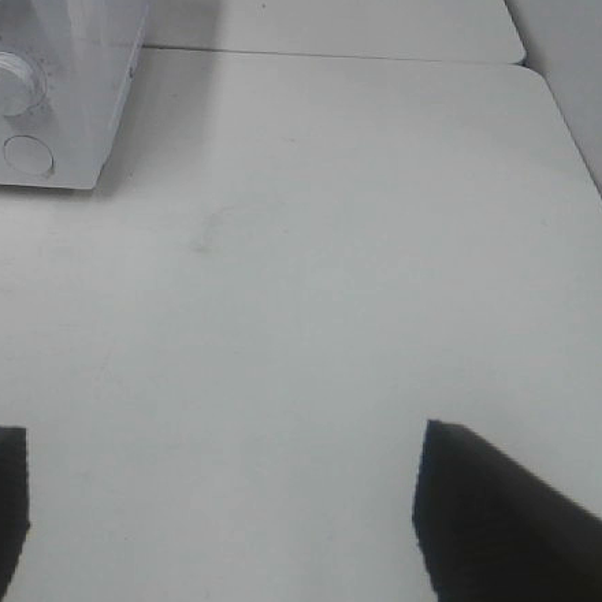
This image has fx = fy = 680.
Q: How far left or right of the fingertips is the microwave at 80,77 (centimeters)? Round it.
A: 9 cm left
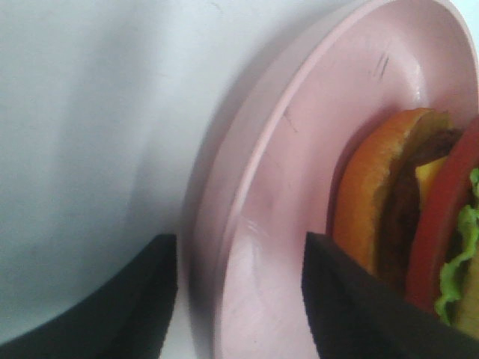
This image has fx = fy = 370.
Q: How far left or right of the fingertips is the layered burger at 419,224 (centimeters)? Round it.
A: 7 cm right
